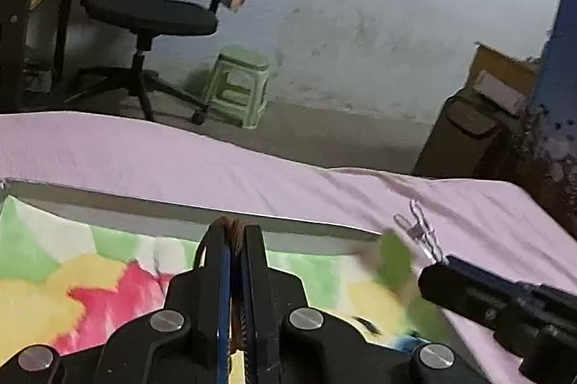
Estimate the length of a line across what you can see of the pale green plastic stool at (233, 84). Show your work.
Physical size ~ 27.0 cm
Edges: (211, 77), (266, 95)
Apparent size = sqrt((266 - 211)**2 + (95 - 77)**2) = 58 px
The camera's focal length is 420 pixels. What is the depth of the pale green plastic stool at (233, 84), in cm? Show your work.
Depth = focal length * physical size / apparent size = 420 * 27.0 / 58 = 195.5 cm
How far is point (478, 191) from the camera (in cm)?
63.4
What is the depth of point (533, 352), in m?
0.098
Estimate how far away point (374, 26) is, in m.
2.290
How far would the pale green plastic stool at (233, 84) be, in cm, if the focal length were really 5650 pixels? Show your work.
Depth = focal length * physical size / apparent size = 5650 * 27.0 / 58 = 2630.2 cm
